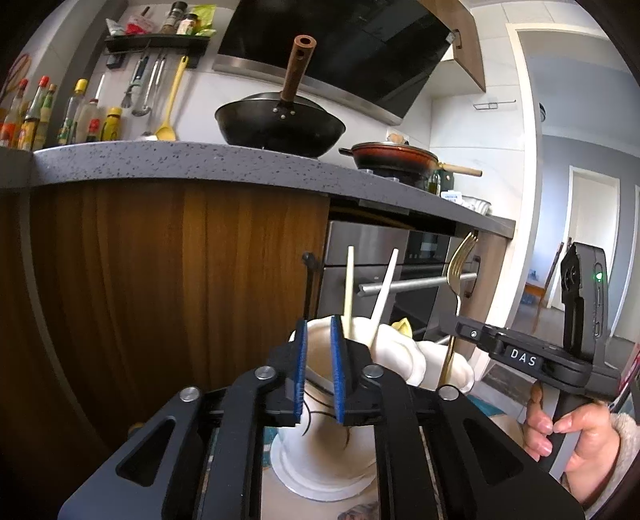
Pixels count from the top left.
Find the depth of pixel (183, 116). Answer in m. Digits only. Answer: 0.629
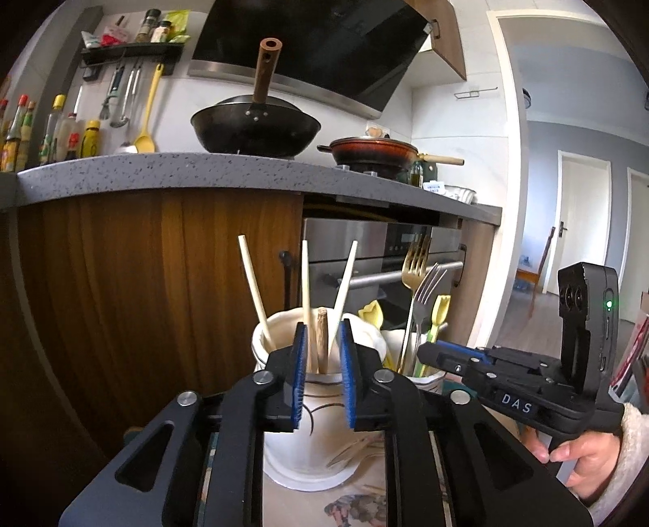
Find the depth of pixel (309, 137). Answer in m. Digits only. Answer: 0.607
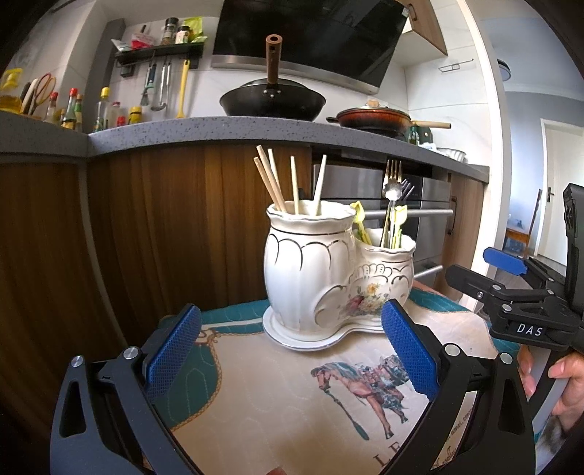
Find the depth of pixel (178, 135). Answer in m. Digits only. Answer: 0.311
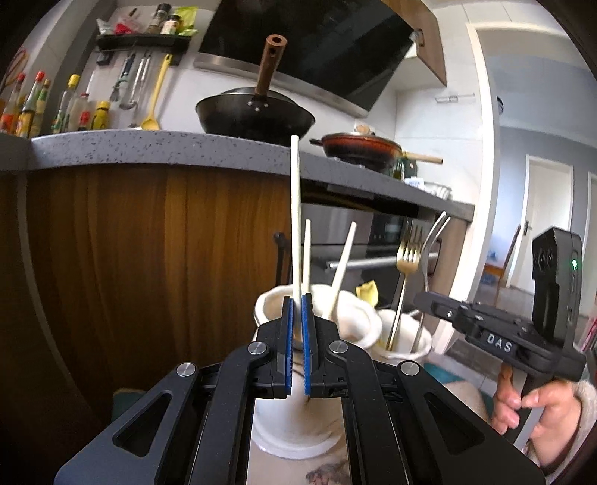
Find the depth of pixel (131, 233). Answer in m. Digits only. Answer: 0.257
